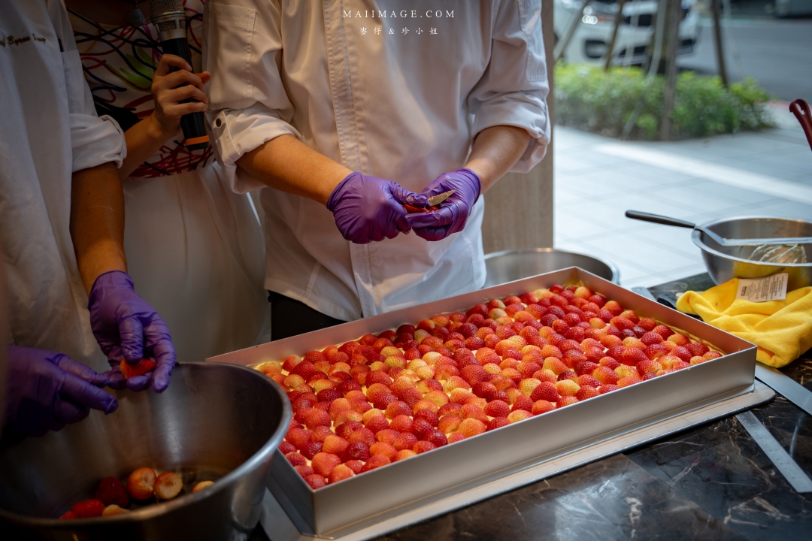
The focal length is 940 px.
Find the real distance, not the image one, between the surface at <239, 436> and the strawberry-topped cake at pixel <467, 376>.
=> Best guess: 0.32 m.
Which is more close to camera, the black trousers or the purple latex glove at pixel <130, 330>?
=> Looks like the purple latex glove.
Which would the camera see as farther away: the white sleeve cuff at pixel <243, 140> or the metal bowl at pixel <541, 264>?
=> The metal bowl, by depth.
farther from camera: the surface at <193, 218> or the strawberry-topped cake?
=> Farther: the surface at <193, 218>
